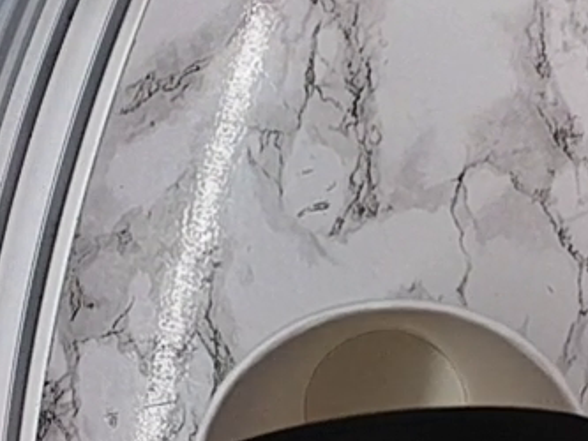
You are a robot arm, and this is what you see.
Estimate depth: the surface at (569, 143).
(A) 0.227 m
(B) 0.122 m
A
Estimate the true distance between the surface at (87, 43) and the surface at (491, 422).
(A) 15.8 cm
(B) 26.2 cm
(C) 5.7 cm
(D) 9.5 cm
B
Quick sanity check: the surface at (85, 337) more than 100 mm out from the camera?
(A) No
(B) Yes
B
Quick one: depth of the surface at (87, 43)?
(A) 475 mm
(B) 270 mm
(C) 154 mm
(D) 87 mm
B
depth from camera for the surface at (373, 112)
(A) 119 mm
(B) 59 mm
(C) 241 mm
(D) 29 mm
C
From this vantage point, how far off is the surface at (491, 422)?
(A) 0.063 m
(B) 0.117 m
A
